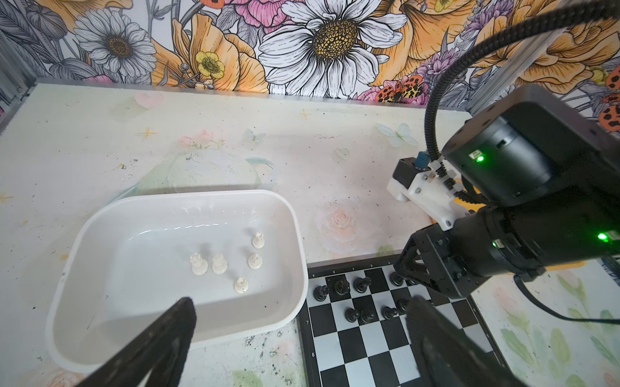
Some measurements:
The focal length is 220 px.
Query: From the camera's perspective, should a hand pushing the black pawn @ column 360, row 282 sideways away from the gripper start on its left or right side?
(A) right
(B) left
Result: (B) left
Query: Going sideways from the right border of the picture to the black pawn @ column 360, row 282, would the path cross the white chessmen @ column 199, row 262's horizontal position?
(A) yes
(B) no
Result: (B) no
